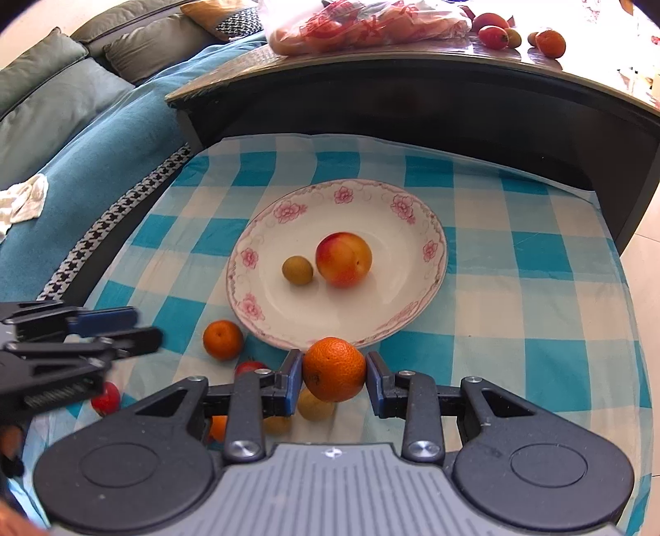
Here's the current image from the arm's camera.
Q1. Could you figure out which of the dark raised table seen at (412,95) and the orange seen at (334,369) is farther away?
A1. The dark raised table.

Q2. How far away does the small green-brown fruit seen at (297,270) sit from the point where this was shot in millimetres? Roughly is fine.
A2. 257mm.

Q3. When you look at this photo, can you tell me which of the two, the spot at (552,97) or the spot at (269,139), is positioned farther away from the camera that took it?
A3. The spot at (269,139).

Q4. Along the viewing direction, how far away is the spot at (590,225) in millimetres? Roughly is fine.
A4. 234mm.

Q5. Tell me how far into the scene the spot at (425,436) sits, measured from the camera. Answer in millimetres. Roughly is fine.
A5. 62mm.

